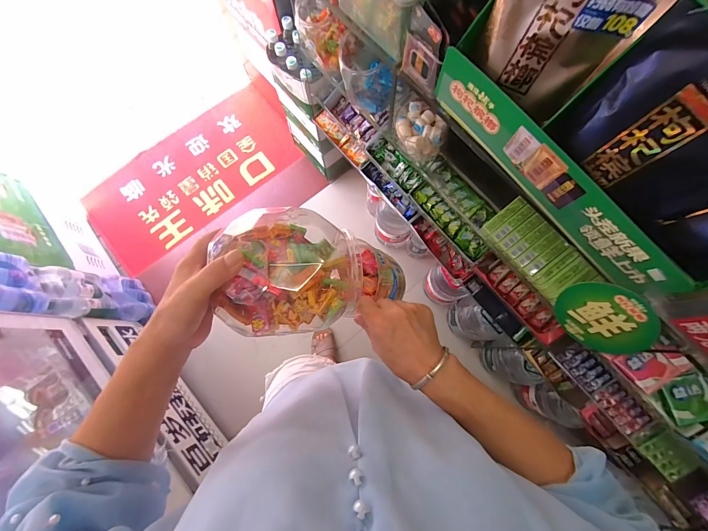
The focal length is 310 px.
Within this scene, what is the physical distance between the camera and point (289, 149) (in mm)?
1665

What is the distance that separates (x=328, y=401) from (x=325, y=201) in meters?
1.175

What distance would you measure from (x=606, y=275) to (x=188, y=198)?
5.838 ft

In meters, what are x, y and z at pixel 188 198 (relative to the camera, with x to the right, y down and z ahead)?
(-0.886, -0.360, 1.651)

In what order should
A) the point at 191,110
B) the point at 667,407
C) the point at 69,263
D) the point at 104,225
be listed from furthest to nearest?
the point at 191,110
the point at 104,225
the point at 69,263
the point at 667,407

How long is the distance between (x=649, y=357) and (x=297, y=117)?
1.233 metres

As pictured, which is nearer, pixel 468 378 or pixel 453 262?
pixel 468 378

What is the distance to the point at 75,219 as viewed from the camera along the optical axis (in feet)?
4.988

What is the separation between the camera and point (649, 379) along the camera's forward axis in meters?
0.532

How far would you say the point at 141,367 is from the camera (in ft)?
0.895

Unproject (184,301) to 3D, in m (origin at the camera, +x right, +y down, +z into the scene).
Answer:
(-0.153, 0.033, 0.279)

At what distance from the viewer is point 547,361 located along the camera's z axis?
0.854 metres

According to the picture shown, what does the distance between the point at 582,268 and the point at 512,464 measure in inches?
16.31

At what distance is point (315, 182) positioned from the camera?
1.502 m

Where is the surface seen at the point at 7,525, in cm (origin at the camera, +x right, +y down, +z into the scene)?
(-25.2, 18.9, 22.4)

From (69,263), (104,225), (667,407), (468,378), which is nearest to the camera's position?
(468,378)

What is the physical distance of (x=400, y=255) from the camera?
4.500 ft

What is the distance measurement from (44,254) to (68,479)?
4.191 feet

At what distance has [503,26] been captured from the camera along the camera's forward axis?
0.372 meters

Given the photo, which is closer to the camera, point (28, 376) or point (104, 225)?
point (28, 376)

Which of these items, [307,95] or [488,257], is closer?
[488,257]

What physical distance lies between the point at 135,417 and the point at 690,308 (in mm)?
620

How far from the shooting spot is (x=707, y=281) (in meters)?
0.329
